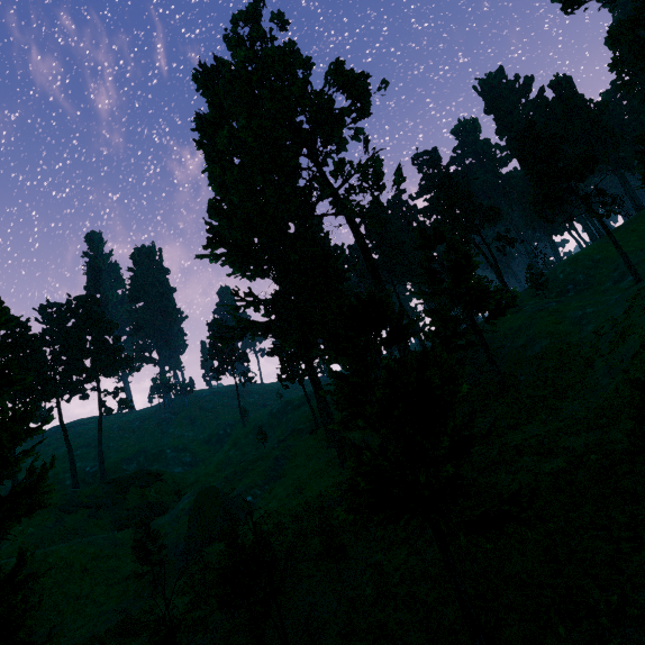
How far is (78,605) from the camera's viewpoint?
33.0m

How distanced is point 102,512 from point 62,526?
570 centimetres

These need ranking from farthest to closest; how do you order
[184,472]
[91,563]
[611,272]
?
[184,472]
[611,272]
[91,563]

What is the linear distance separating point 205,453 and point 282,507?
42.1 meters

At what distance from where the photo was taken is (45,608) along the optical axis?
3323cm

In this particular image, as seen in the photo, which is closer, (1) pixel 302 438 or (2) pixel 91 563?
(2) pixel 91 563

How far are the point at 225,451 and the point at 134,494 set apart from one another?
16.6 meters

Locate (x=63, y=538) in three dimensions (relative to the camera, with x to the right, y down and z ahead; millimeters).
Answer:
(-32536, 27110, 45323)

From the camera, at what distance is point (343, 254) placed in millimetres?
53543

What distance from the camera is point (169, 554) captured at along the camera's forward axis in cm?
3679

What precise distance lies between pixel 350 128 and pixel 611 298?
35659 millimetres

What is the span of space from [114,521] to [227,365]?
31240 millimetres

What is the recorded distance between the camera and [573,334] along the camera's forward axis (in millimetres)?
33795

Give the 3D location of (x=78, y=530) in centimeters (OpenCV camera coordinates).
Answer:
(-3191, 2715, 4711)

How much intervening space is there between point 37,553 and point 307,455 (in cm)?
3029

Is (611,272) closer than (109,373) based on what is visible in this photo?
Yes

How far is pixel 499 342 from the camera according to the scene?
4189 centimetres

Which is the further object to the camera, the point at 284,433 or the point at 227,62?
the point at 284,433

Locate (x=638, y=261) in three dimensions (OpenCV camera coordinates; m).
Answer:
(41.45, -8.08, 47.29)

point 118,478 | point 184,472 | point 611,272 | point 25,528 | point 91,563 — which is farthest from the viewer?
point 184,472

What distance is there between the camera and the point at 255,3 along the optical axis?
48.5 metres

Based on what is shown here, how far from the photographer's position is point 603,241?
2371 inches

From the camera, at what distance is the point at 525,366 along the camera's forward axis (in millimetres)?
33022
